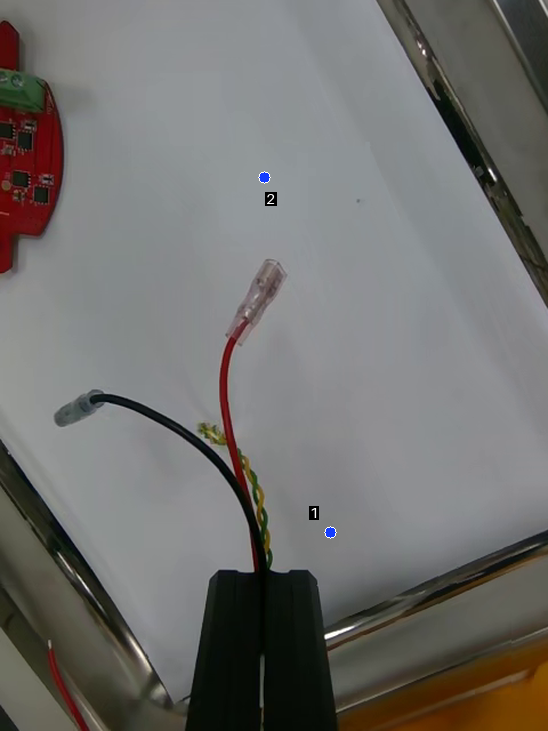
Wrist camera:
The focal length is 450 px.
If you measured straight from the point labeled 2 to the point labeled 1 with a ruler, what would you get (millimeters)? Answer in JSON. {"value_mm": 137}
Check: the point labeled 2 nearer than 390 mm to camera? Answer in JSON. {"value": true}
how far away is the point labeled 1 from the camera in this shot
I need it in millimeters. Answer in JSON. {"value_mm": 180}
